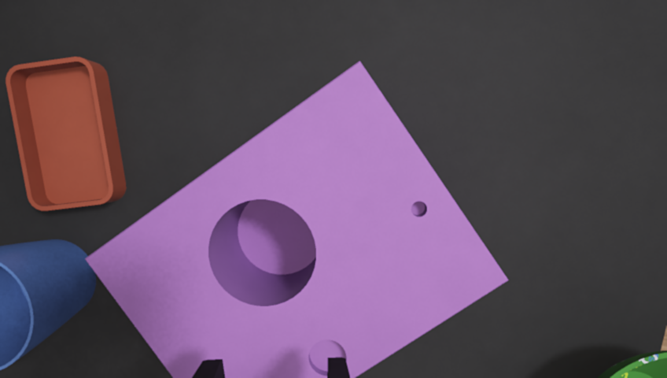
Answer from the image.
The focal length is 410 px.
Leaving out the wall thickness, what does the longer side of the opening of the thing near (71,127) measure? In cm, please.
7
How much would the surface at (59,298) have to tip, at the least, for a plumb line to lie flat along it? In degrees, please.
6
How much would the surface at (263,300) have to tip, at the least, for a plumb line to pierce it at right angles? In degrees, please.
90
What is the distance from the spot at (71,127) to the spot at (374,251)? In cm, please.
16
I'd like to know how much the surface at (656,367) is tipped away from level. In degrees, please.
46
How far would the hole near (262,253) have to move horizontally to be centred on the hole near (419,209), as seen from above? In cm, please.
6
